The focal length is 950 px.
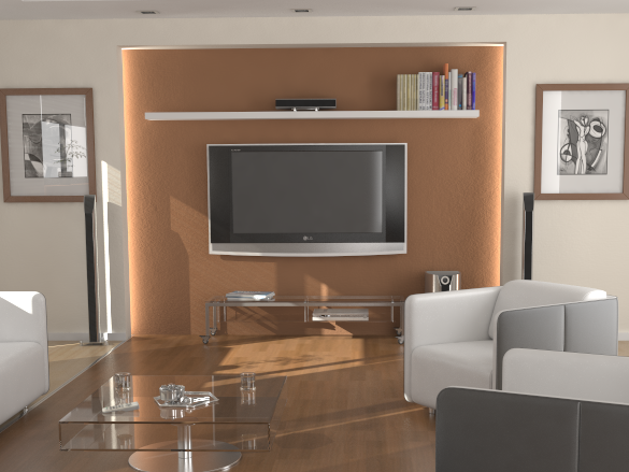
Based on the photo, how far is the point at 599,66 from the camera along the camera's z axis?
7.31 meters

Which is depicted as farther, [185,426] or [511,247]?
[511,247]

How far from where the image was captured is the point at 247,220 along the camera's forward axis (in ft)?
25.2

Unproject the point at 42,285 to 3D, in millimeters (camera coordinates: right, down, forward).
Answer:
(-2173, 398, 7657)

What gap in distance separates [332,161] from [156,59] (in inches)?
64.2

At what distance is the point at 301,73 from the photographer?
7677 millimetres

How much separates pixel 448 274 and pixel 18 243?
3.42 metres

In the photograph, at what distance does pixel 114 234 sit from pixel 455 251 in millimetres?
2730

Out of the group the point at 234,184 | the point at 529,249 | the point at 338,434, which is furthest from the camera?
the point at 234,184

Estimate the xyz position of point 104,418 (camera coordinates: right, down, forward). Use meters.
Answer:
(-0.90, 0.78, 4.07)

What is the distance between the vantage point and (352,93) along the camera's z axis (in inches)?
302

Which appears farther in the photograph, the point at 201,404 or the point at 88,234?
the point at 88,234

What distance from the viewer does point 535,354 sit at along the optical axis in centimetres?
361

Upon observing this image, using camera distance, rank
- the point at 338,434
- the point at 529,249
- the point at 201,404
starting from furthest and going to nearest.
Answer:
the point at 529,249 → the point at 338,434 → the point at 201,404

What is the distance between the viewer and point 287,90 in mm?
7692

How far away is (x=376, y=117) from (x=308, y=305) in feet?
5.16

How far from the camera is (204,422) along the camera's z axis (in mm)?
3999

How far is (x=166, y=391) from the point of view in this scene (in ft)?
14.1

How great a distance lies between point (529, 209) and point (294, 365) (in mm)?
2162

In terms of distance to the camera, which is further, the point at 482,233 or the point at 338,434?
the point at 482,233

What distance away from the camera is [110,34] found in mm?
7486

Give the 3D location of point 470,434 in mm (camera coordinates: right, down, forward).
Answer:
(498, 635, 3005)

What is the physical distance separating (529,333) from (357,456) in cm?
107
